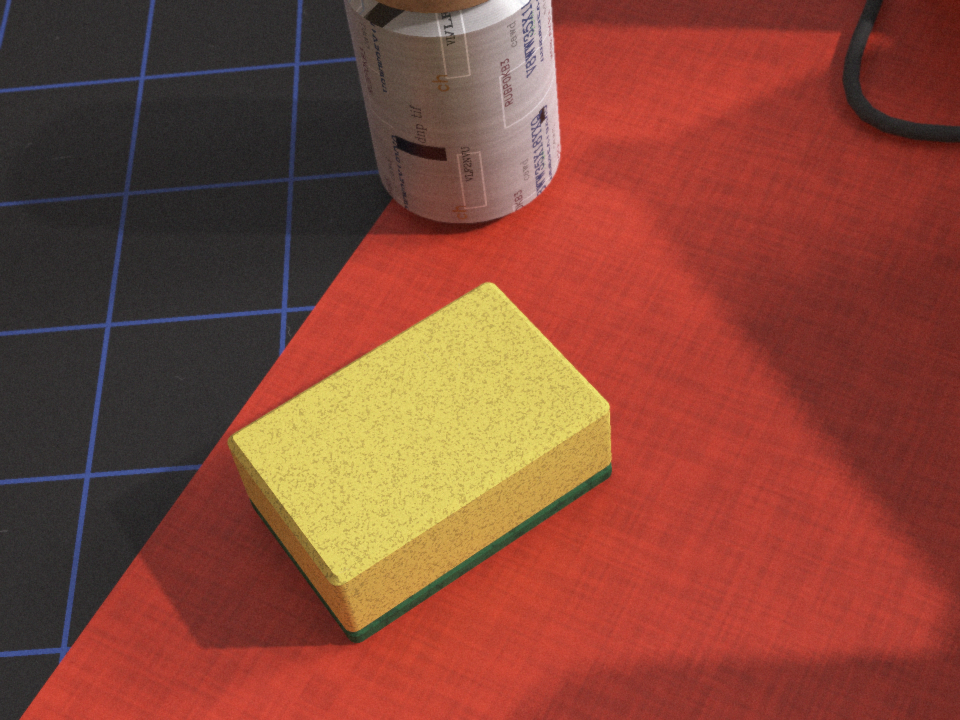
depth at the surface at [919, 275] = 19.6 inches
the sponge at [424, 458] depth value = 16.9 inches
farther target (the surface at [470, 488], the surface at [861, 76]) = the surface at [861, 76]
the surface at [483, 548] distance from viewpoint = 17.5 inches
the surface at [367, 418]–the surface at [441, 335] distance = 1.4 inches
